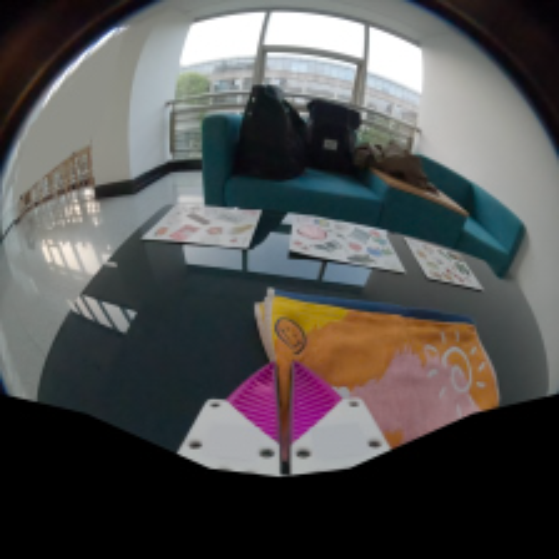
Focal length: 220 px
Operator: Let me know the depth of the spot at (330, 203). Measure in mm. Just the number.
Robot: 743
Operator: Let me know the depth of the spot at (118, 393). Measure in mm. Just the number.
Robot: 146
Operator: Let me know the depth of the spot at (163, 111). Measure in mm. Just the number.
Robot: 1814
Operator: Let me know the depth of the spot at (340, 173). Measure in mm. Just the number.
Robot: 1012
